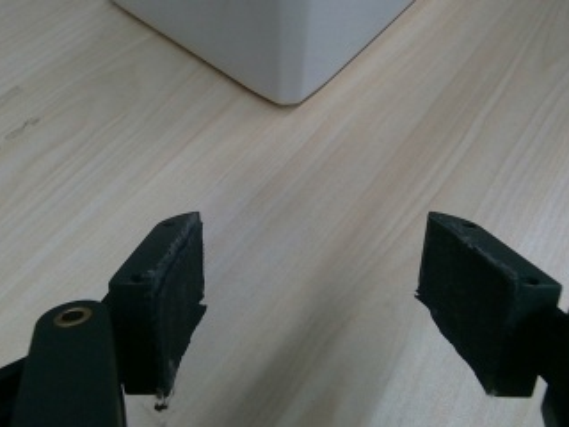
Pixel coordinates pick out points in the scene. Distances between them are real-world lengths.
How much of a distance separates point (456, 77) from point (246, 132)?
0.121m

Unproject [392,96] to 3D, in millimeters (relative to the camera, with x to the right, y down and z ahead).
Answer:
(58, -63, 208)

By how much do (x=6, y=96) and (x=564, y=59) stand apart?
1.030ft

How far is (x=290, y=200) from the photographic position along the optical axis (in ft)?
0.588

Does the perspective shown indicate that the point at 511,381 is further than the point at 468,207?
No

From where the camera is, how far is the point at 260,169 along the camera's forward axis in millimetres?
186

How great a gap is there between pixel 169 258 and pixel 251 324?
85 millimetres

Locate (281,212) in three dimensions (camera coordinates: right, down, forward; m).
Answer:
(-0.001, 0.000, 0.176)

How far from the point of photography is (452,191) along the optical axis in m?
0.183

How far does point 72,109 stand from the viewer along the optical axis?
0.201 metres

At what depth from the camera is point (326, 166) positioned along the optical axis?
188mm

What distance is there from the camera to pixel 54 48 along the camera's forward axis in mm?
221

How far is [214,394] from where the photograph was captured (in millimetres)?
143

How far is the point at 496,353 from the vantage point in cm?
7.4

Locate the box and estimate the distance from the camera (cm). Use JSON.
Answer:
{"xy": [285, 43], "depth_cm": 16.0}

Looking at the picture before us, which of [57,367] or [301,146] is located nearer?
[57,367]

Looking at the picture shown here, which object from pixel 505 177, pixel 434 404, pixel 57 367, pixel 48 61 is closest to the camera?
pixel 57 367

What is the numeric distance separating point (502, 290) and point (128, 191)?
158 millimetres
